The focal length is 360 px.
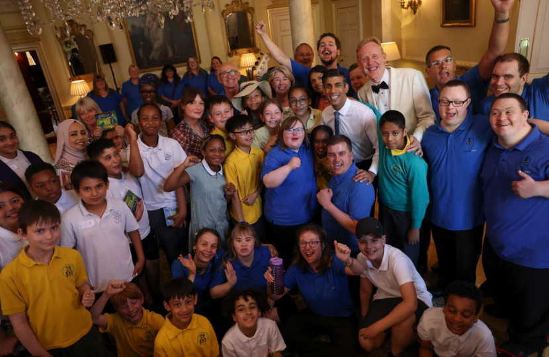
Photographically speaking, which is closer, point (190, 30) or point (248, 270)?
point (248, 270)

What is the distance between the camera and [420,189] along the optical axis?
2.60 meters

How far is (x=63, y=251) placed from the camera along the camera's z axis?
2260mm

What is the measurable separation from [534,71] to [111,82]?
9.22 meters

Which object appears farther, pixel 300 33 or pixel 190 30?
pixel 190 30

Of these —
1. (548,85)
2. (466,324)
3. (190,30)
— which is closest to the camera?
(466,324)

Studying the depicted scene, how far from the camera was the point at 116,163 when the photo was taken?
2.91 meters

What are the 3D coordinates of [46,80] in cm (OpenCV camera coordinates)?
(-577, -249, 919)

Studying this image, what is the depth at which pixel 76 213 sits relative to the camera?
2.55 m

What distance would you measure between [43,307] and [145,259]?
1.16 metres

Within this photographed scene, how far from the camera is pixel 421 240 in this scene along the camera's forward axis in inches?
129

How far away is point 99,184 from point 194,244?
844mm

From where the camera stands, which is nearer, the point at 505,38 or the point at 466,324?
the point at 466,324

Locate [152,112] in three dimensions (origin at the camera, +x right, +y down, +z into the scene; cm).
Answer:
(-106, -58, 315)

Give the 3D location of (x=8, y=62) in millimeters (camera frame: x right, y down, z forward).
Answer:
(-4135, -1803, 5633)

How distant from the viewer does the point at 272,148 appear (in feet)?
9.89

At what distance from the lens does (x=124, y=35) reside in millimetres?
9406

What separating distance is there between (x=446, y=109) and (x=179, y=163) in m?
2.17

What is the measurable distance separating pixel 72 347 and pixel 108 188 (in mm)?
1120

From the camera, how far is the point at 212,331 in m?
2.51

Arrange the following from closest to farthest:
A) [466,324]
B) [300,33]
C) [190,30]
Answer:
[466,324] < [300,33] < [190,30]

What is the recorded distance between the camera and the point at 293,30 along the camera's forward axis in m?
6.28

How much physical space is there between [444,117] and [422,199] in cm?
59
